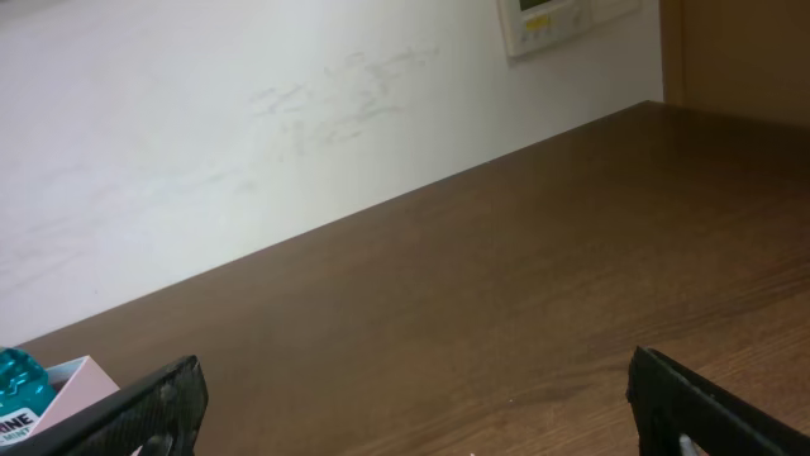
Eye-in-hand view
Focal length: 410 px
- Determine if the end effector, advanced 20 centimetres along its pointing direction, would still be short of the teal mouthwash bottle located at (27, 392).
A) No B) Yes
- A)
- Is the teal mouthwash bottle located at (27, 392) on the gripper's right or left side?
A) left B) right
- A)
